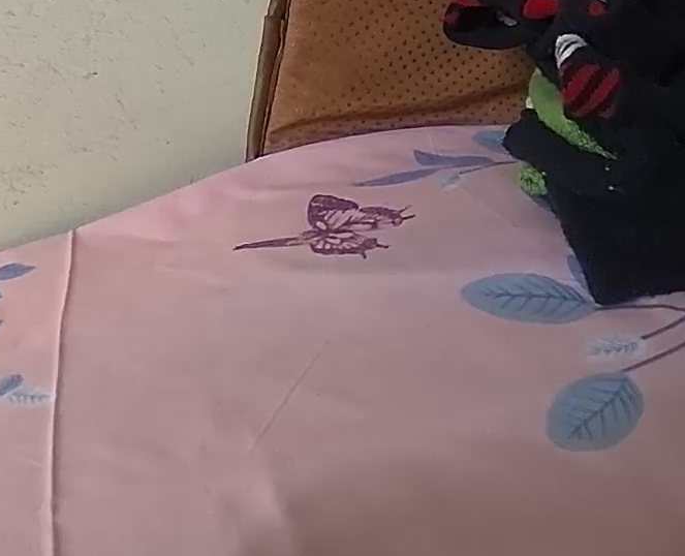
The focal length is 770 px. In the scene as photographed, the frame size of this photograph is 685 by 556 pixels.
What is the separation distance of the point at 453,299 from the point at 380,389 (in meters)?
0.06

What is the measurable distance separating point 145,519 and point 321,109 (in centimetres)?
27.2

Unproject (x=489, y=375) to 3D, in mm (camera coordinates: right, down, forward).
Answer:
(47, 31, 244)

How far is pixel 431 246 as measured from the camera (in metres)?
0.31

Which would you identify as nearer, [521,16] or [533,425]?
[533,425]

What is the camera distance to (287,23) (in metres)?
0.40

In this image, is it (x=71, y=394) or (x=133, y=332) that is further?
(x=133, y=332)

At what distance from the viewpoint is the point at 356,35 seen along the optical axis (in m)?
0.41

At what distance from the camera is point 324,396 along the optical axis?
24.4 cm

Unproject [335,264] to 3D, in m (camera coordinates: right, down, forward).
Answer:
(-0.003, -0.006, 0.312)

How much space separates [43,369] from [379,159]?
0.20 meters

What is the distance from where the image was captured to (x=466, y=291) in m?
0.28

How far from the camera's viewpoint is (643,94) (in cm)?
23.9

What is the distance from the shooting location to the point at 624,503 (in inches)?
7.46

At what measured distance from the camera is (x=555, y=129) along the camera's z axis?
27.8 centimetres

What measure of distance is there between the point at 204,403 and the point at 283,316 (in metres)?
0.05

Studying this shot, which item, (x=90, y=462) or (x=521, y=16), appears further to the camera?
(x=521, y=16)
